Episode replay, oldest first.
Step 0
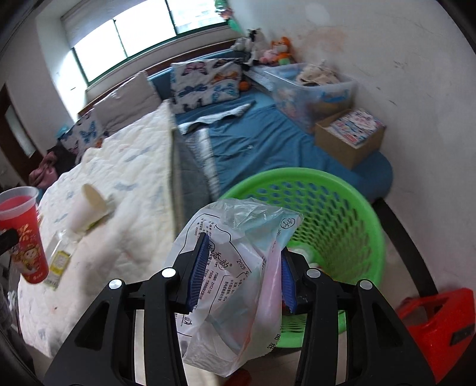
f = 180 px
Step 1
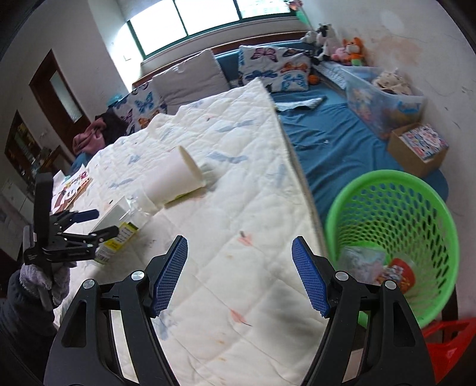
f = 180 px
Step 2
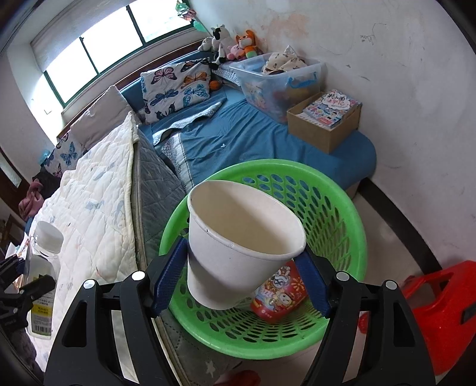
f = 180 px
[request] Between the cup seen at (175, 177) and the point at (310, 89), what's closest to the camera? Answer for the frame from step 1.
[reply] the cup seen at (175, 177)
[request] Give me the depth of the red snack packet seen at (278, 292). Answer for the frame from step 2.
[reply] roughly 9.5 in
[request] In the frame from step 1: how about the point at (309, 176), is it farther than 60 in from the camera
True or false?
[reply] false
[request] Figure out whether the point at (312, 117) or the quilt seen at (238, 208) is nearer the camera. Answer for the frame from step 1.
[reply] the quilt seen at (238, 208)
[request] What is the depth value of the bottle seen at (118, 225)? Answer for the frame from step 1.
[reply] roughly 9.5 in
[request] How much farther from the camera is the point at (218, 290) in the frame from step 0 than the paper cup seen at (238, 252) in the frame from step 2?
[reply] 1.1 in
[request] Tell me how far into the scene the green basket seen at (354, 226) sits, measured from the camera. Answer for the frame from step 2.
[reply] roughly 7.3 in
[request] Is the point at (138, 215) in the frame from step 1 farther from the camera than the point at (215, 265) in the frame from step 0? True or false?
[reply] true
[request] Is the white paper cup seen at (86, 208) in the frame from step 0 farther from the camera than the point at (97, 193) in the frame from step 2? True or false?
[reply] false
